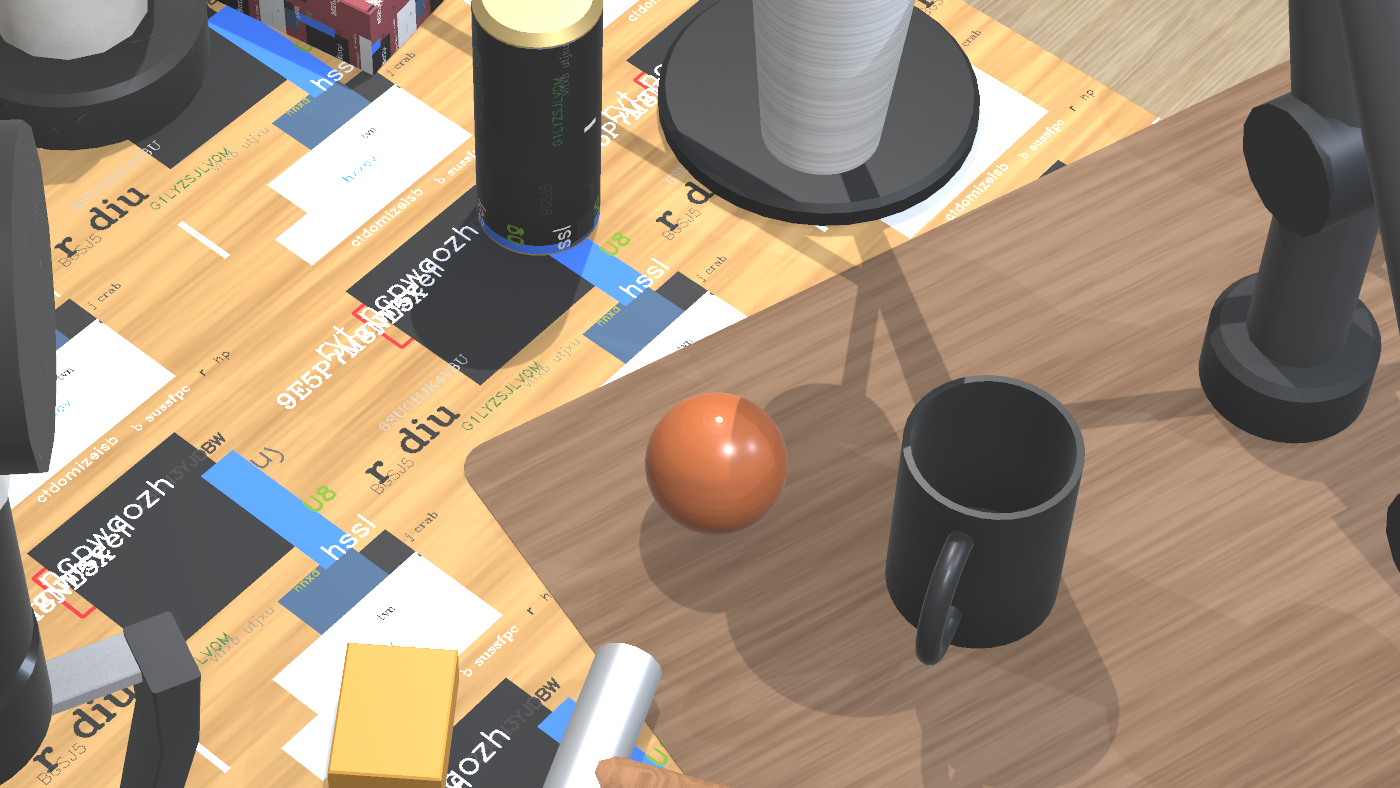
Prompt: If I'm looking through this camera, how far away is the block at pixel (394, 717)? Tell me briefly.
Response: The depth of the block at pixel (394, 717) is 125 centimeters.

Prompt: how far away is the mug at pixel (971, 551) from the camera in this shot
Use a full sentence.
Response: The camera sees the mug at pixel (971, 551) at a depth of 125 centimeters.

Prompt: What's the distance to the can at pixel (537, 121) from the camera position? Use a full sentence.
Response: In camera coordinates, the can at pixel (537, 121) has a depth of 135 centimeters.

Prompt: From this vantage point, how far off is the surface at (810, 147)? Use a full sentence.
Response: Looking through the camera, the surface at (810, 147) is about 128 centimeters away.

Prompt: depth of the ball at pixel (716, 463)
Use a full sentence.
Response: The camera's distance to the ball at pixel (716, 463) comes out to 129 centimeters.

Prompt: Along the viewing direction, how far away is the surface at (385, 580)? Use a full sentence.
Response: The range from the camera to the surface at (385, 580) is 132 centimeters.

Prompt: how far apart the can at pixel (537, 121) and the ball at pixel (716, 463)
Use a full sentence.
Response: The distance from the can at pixel (537, 121) to the ball at pixel (716, 463) is 17 centimeters.

